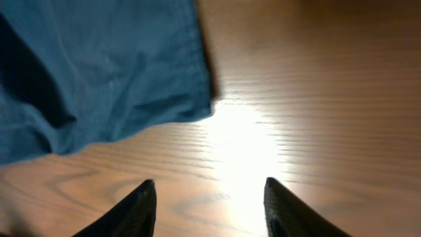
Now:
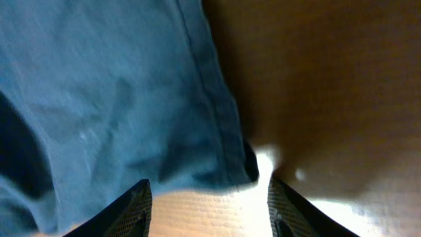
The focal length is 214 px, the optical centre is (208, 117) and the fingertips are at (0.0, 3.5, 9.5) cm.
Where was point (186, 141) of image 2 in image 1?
[175, 94]
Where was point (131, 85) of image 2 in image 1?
[146, 58]
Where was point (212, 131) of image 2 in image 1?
[191, 90]
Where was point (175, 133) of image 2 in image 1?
[169, 89]
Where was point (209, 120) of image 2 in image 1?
[191, 84]
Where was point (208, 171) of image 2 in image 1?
[186, 110]
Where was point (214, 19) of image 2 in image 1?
[202, 35]
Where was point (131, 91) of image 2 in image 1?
[144, 61]
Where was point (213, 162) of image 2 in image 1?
[189, 105]
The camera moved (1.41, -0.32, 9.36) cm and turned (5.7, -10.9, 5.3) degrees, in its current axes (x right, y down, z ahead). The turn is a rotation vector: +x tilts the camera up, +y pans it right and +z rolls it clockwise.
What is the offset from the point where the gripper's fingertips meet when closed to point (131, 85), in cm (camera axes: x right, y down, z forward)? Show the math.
Match in image 1: (146, 58)
Lens distortion: small
Without the rotation = (146, 58) rotated by (-5.7, 10.9, -5.3) degrees = (185, 86)
Parallax in x = 185 - 131 = 54 px
Pixels from centre = 185 - 208 = -23 px
Depth = (focal length * move right - pixels from centre * move ahead) / parallax = (214 * 1.41 - (-23) * 9.36) / 54 = (301.74 - (-215.28)) / 54 = 517.02 / 54 = 9.6 cm
Right of the camera = (x - centre x) * depth / focal length = (131 - 208) * 9.6 / 214 = -3.5 cm
Down from the camera = (y - centre y) * depth / focal length = (85 - 117) * 9.6 / 214 = -1.4 cm
Offset = (right, down, depth) - fingertips = (-3.5, -1.4, 9.6) - (0.0, 3.5, 9.5) = (-3.5, -4.9, 0.1) cm
Would the fingertips close on that exact spot? no
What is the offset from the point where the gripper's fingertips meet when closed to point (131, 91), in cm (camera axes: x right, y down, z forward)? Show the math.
Match in image 1: (144, 61)
Lens distortion: small
Without the rotation = (144, 61) rotated by (-5.7, 10.9, -5.3) degrees = (184, 89)
Parallax in x = 184 - 131 = 53 px
Pixels from centre = 184 - 208 = -24 px
Depth = (focal length * move right - pixels from centre * move ahead) / parallax = (214 * 1.41 - (-24) * 9.36) / 53 = (301.74 - (-224.64)) / 53 = 526.38 / 53 = 9.9 cm
Right of the camera = (x - centre x) * depth / focal length = (131 - 208) * 9.9 / 214 = -3.6 cm
Down from the camera = (y - centre y) * depth / focal length = (91 - 117) * 9.9 / 214 = -1.2 cm
Offset = (right, down, depth) - fingertips = (-3.6, -1.2, 9.9) - (0.0, 3.5, 9.5) = (-3.6, -4.7, 0.4) cm
Would the fingertips close on that exact spot? no
